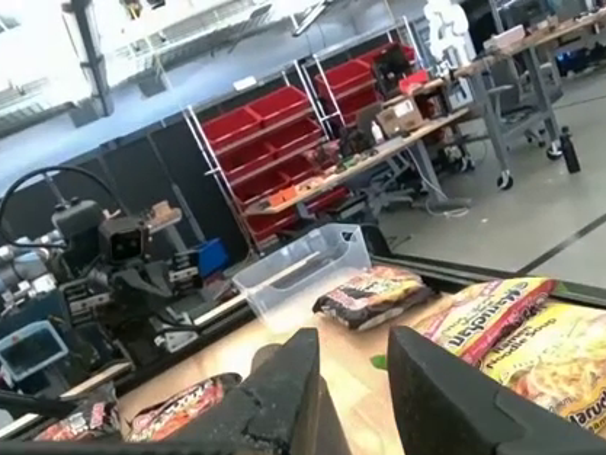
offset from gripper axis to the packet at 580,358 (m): right: 0.17, then down: 0.11
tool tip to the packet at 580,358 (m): 0.27
